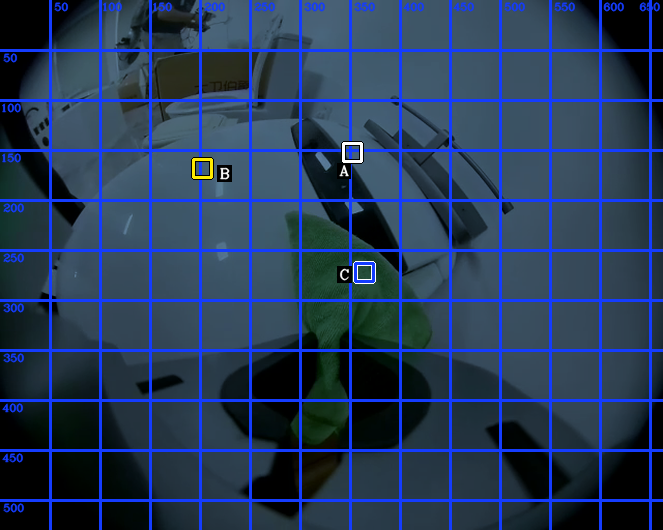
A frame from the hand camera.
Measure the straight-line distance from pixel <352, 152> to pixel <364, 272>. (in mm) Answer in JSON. {"estimate_mm": 167}
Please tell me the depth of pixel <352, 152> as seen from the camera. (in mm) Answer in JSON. {"estimate_mm": 182}
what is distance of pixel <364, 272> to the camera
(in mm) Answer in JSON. {"estimate_mm": 112}
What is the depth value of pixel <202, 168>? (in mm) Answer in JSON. {"estimate_mm": 151}
